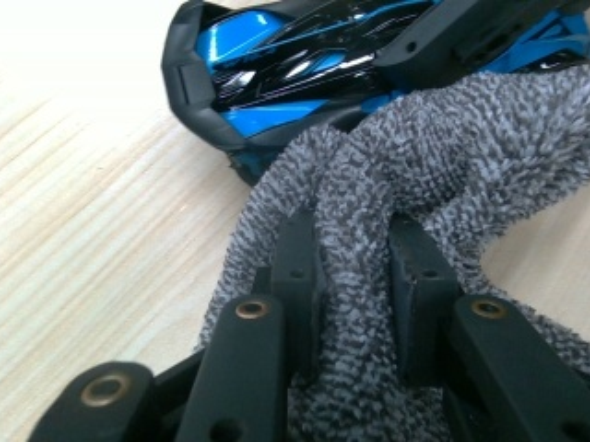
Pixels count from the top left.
(1) Of the point at <513, 37> and the point at <59, 229>, which lies nearer to the camera?
Solution: the point at <513, 37>
(2) Depth to the point at <308, 162>, please.
Solution: 91 millimeters
(3) What depth would a depth sensor at the camera report for the point at <334, 199>?
Solution: 84 millimeters
(4) Where along the depth axis is the point at <120, 299>, counting from the camera?
Solution: 129 millimeters
